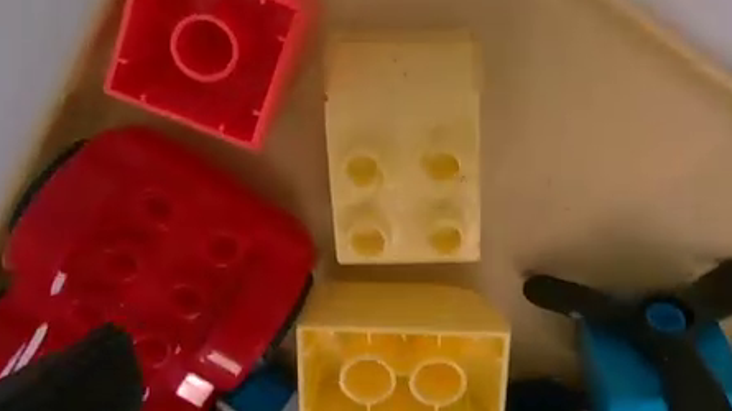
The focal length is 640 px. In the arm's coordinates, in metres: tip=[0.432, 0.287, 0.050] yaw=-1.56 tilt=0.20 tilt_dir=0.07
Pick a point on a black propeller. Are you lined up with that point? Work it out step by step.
Black propeller: at (693, 390)
Spot straight below the gripper: (448, 228)
Offset right in the picture ≈ 0.052 m
Offset up in the picture ≈ -0.031 m
Picture right, in the arm's axes = (cos(yaw), sin(yaw)) = (cos(-1.56), sin(-1.56)) = (0.011, -1.000)
Picture up, in the arm's axes = (-sin(yaw), cos(yaw)) = (1.000, 0.011)
Move = offset right × picture right + offset up × picture up = 0.052 × (0.011, -1.000) + (-0.031) × (1.000, 0.011) = (-0.030, -0.052) m
Goal = tip + move = (0.432, 0.287) + (-0.030, -0.052) = (0.402, 0.235) m
Distance to move = √((-0.030)² + (-0.052)²) = 0.060 m
Lined up (within 0.02 m)? 0.060 ≥ 0.02, so no
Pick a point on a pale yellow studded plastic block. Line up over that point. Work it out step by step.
Pale yellow studded plastic block: at (403, 143)
Spot straight below the gripper: (448, 228)
Offset right in the picture ≈ -0.009 m
Offset up in the picture ≈ 0.019 m
Picture right, in the arm's axes = (cos(yaw), sin(yaw)) = (cos(-1.56), sin(-1.56)) = (0.011, -1.000)
Picture up, in the arm's axes = (-sin(yaw), cos(yaw)) = (1.000, 0.011)
Move = offset right × picture right + offset up × picture up = -0.009 × (0.011, -1.000) + 0.019 × (1.000, 0.011) = (0.019, 0.009) m
Goal = tip + move = (0.432, 0.287) + (0.019, 0.009) = (0.451, 0.296) m
Distance to move = √(0.019² + 0.009²) = 0.021 m
Lined up already (within 0.02 m)? 0.021 ≥ 0.02, so no
